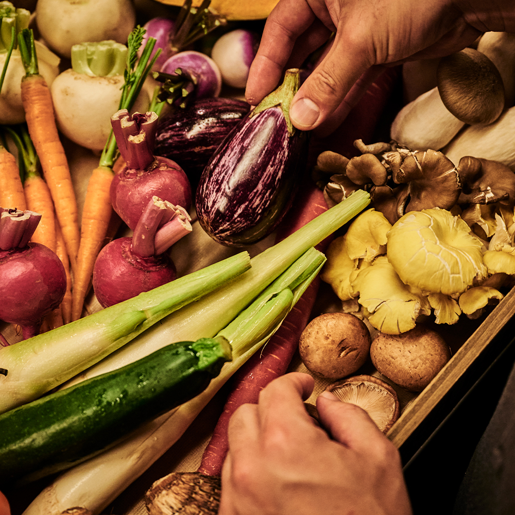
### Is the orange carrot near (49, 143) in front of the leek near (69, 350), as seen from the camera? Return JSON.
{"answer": false}

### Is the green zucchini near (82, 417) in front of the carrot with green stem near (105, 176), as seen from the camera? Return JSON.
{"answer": true}

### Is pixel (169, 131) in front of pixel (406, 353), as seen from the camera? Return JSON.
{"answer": false}

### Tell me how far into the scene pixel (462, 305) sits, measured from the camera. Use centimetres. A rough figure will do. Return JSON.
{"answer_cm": 36}

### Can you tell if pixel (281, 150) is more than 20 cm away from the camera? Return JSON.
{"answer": true}

